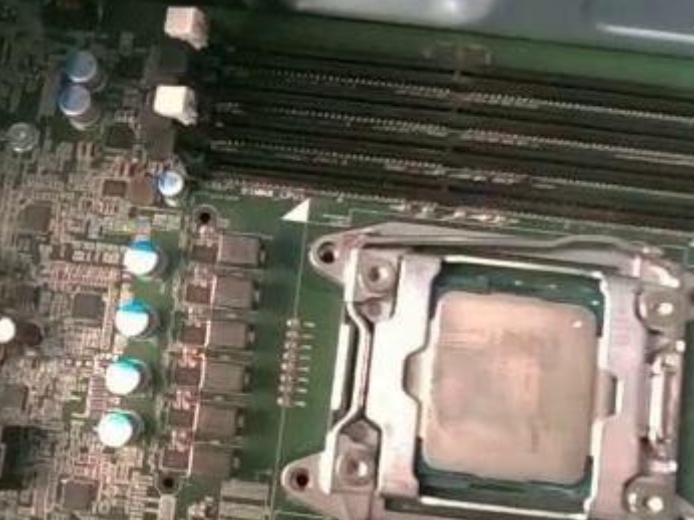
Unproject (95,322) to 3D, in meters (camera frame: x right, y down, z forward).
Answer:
(-0.063, 0.016, 0.198)

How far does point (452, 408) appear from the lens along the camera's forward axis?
18.7 cm

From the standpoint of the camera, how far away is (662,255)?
199 mm

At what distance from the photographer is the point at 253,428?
0.193 metres

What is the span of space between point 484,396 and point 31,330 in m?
0.110

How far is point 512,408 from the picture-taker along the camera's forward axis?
0.611 ft

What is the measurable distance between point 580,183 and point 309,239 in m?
0.070

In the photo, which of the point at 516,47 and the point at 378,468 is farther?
the point at 516,47

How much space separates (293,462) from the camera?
192 millimetres

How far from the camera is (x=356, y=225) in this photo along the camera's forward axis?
0.202 m

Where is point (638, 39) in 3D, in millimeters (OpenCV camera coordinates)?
(75, -56, 204)

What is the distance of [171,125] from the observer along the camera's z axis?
0.192 meters

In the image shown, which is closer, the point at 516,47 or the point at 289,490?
the point at 289,490

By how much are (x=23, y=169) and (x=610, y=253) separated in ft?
0.494

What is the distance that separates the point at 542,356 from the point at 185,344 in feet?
0.285

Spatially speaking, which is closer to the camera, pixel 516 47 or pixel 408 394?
pixel 408 394

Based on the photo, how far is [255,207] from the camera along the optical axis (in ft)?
0.665

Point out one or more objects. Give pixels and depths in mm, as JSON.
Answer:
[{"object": "cpu", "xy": [514, 380], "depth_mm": 187}]
